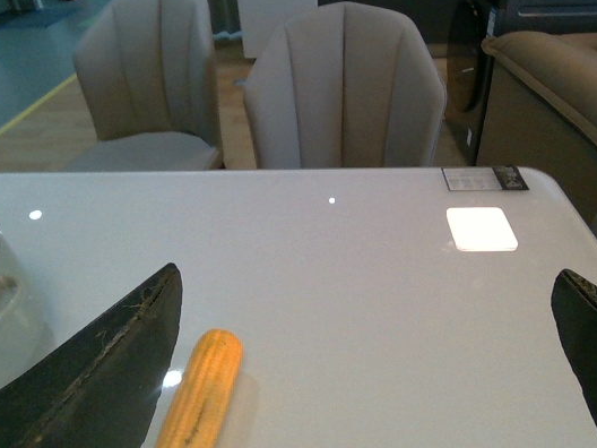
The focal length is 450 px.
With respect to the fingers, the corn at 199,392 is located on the left.
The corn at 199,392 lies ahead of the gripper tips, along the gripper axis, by 18 cm.
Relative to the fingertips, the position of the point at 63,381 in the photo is lower.
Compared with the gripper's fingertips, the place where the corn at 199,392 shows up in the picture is lower.
